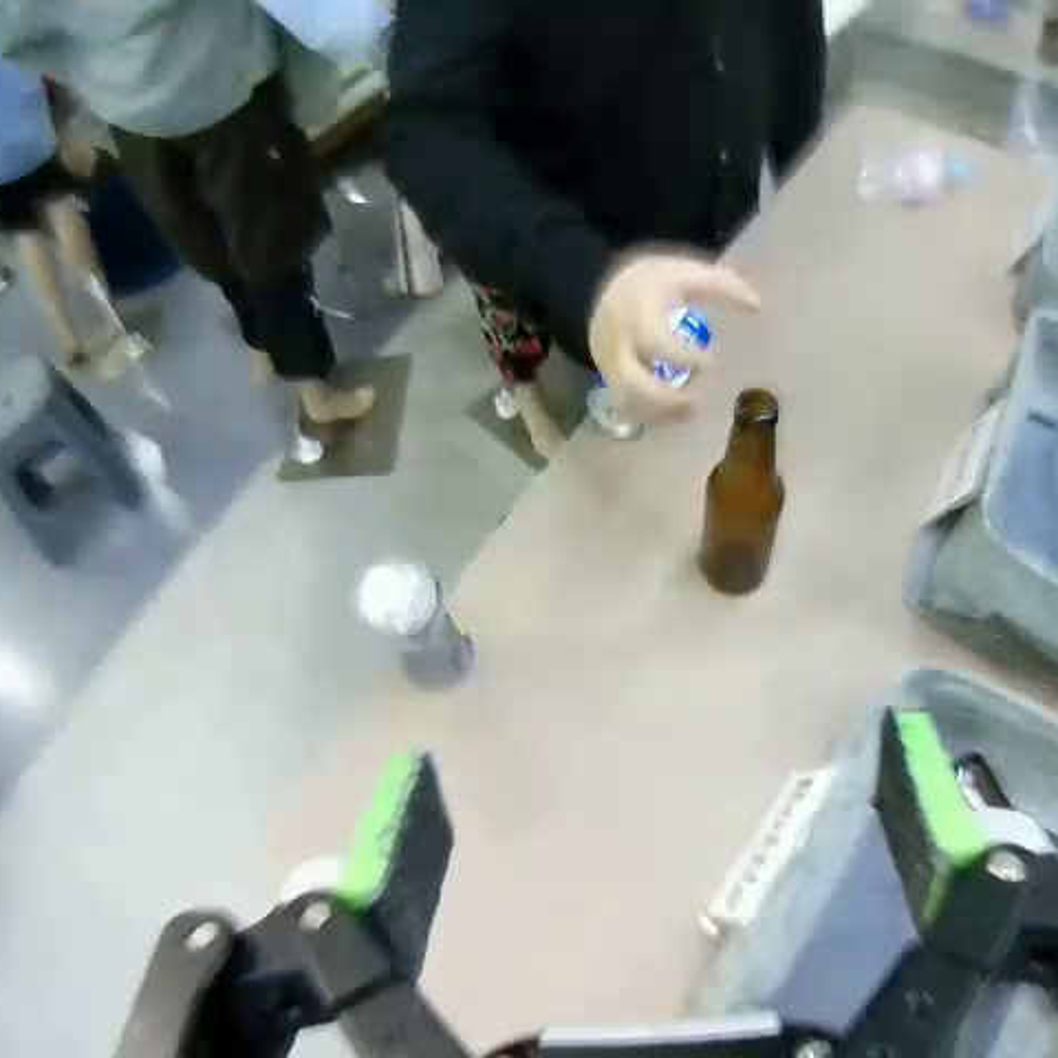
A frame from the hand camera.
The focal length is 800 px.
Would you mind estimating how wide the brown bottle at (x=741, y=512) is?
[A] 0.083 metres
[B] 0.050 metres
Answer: B
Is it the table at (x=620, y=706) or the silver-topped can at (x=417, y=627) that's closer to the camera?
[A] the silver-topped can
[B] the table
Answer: A
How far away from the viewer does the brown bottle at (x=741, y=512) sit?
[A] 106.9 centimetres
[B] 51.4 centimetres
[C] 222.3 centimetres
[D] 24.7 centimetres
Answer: B
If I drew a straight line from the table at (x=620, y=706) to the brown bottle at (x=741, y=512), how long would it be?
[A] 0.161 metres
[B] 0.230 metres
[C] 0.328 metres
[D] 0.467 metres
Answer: A
